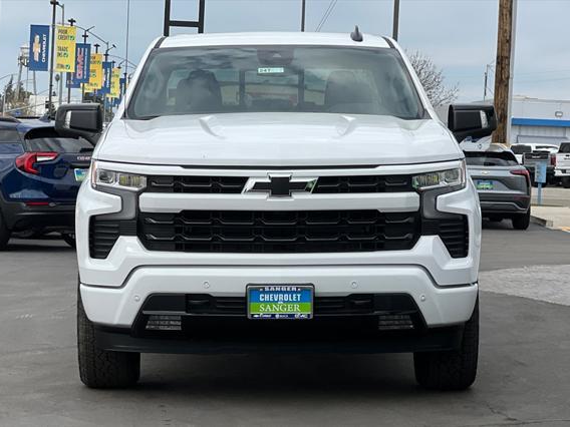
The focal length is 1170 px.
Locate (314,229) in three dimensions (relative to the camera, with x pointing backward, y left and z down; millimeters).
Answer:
(-5951, -151, 79)

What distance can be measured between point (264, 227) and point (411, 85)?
209cm

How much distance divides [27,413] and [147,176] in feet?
4.62

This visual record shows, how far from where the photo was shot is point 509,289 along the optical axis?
11.8 metres

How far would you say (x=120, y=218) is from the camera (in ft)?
19.6

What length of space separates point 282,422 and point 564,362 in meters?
2.61

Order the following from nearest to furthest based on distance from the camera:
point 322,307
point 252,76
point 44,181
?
point 322,307, point 252,76, point 44,181

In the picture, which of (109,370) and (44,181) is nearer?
(109,370)

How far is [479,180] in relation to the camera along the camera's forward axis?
2105 centimetres

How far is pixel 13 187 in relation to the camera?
14.9m

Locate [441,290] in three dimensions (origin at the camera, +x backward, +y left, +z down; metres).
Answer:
(-5.99, -0.80, 0.39)

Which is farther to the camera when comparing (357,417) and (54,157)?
(54,157)

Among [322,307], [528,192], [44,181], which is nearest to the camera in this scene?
[322,307]

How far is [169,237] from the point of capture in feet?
19.5

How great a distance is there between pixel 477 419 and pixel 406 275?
0.85 m

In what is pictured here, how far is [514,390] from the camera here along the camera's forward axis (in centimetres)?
682

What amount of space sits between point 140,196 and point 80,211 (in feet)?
1.27

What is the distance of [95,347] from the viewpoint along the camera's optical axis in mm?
6345

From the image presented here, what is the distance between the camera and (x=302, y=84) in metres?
7.48

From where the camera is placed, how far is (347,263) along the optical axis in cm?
591

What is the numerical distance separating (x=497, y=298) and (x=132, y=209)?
5.89 metres

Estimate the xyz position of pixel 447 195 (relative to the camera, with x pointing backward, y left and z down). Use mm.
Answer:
(-6083, -844, -92)
